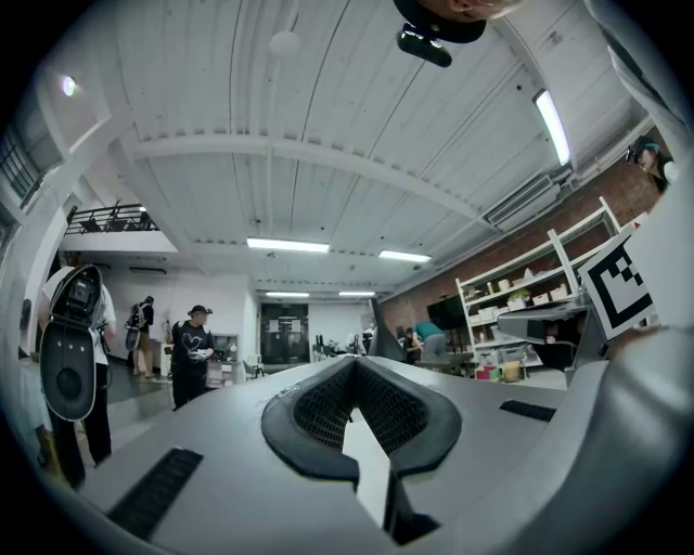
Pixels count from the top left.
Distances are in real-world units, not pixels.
> What's the straight distance from pixel (x=398, y=198) over to pixel (x=335, y=252)?
~1.75 meters.
> Report the depth value at pixel (x=326, y=353).
~3.67 meters.
> Using depth, how far is pixel (x=341, y=262) from pixel (x=312, y=340)?
~2.70 meters.
> Looking at this photo, what's the depth of pixel (x=398, y=198)?
~2.28 meters.
> Depth reading at pixel (x=287, y=326)?
~5.16 meters.
> Which is farther from the spot the photo was taken from, pixel (x=335, y=252) or pixel (x=312, y=340)?
Pixel (x=312, y=340).
